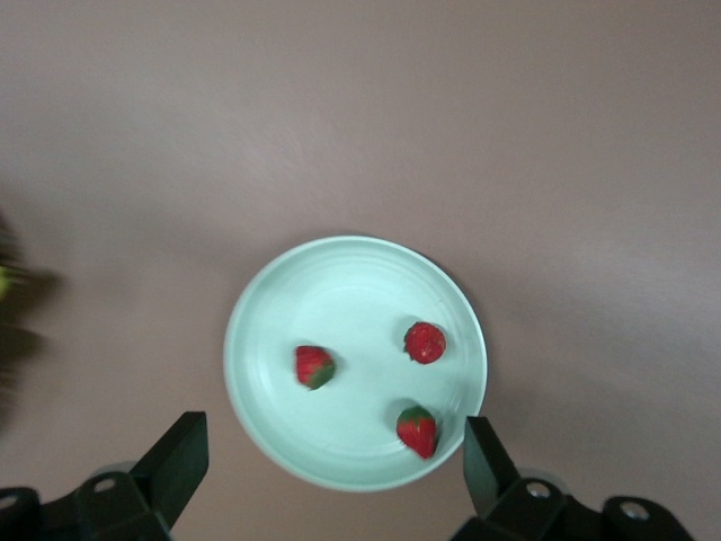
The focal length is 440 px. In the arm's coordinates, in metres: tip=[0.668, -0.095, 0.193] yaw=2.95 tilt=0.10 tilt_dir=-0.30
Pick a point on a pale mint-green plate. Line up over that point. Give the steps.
Pale mint-green plate: at (346, 295)
Going straight down, the gripper lands at: (374, 335)
Offset right in the picture ≈ -0.021 m
Offset up in the picture ≈ 0.032 m
Picture right, in the arm's axes = (cos(yaw), sin(yaw)) = (cos(2.95), sin(2.95)) = (-0.982, 0.190)
Picture up, in the arm's axes = (-sin(yaw), cos(yaw)) = (-0.190, -0.982)
Move = offset right × picture right + offset up × picture up = -0.021 × (-0.982, 0.190) + 0.032 × (-0.190, -0.982) = (0.015, -0.035) m
Target = tip + move = (0.668, -0.095) + (0.015, -0.035) = (0.683, -0.130) m
Length of the move = √(0.015² + (-0.035)²) = 0.038 m
Lined up before the move (within 0.02 m)? 0.038 ≥ 0.02, so no
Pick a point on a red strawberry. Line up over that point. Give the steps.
Red strawberry: at (417, 431)
Going straight down, the gripper lands at: (374, 335)
Offset right in the picture ≈ 0.033 m
Offset up in the picture ≈ -0.070 m
Picture right, in the arm's axes = (cos(yaw), sin(yaw)) = (cos(2.95), sin(2.95)) = (-0.982, 0.190)
Picture up, in the arm's axes = (-sin(yaw), cos(yaw)) = (-0.190, -0.982)
Move = offset right × picture right + offset up × picture up = 0.033 × (-0.982, 0.190) + (-0.070) × (-0.190, -0.982) = (-0.019, 0.075) m
Target = tip + move = (0.668, -0.095) + (-0.019, 0.075) = (0.649, -0.020) m
Length of the move = √((-0.019)² + 0.075²) = 0.077 m
Lined up before the move (within 0.02 m)? 0.077 ≥ 0.02, so no
